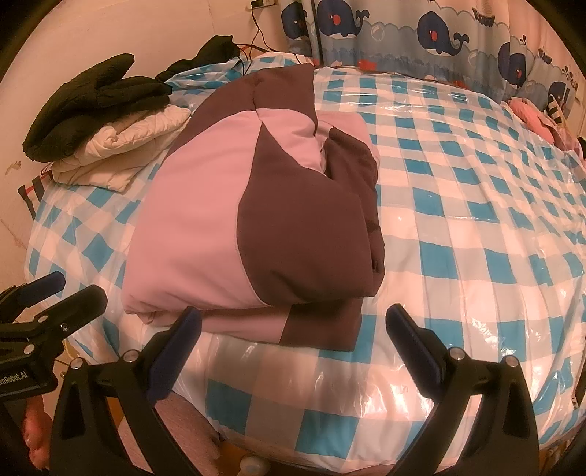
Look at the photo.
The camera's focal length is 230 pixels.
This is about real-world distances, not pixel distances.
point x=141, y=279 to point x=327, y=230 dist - 170mm.
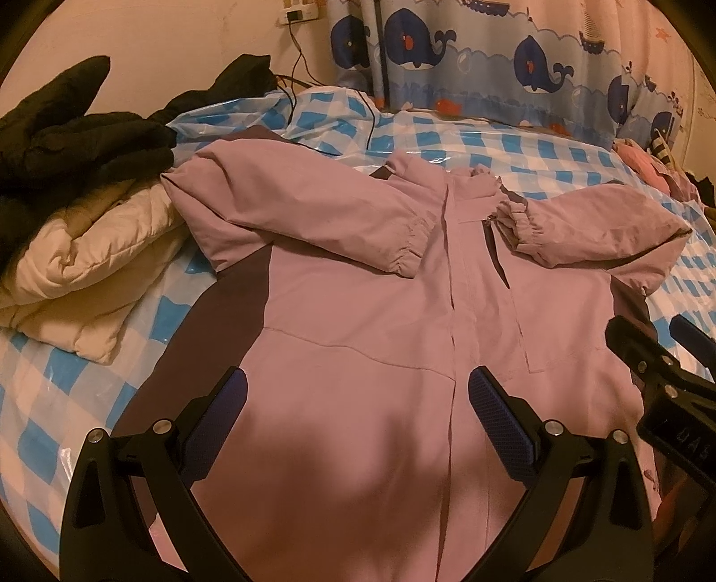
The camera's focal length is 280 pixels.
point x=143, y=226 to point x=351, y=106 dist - 561mm.
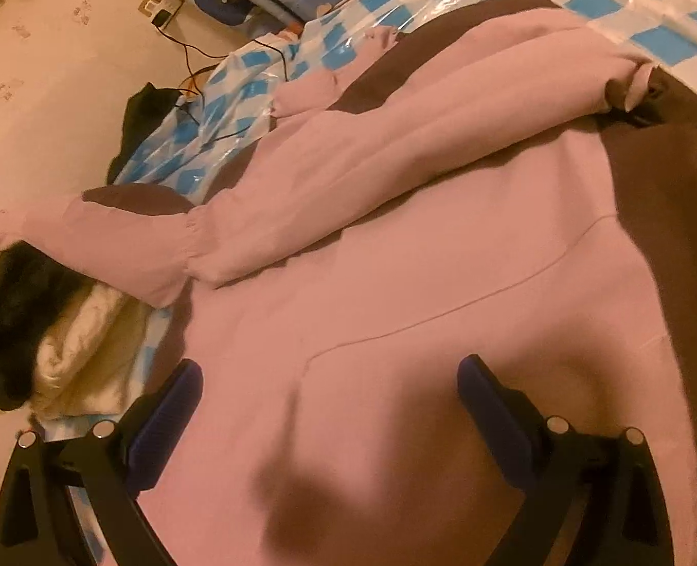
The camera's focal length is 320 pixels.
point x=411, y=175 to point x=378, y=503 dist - 162mm.
